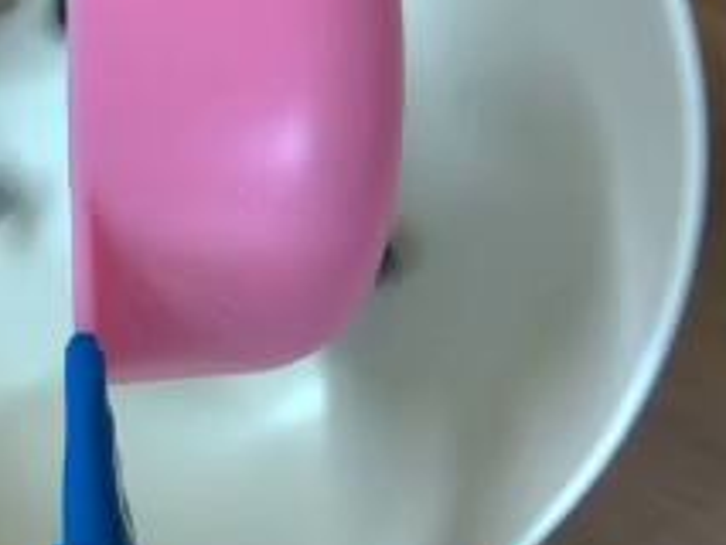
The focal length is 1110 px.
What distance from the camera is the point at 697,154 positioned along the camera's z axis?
0.167 metres

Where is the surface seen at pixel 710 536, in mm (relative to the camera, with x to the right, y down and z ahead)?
(77, 60, 280)

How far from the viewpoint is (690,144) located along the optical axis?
0.166 m

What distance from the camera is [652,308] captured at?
0.555 feet

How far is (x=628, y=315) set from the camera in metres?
0.173

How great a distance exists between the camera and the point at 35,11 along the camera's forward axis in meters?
0.218

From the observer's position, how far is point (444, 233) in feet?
0.722

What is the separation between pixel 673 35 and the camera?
0.541 feet

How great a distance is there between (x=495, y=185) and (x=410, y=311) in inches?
1.22

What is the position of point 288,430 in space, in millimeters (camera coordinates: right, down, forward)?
(-16, 32, 225)

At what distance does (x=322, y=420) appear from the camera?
0.223 metres

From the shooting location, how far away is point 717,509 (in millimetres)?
280

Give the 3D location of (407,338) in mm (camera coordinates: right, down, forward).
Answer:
(7, 13, 221)
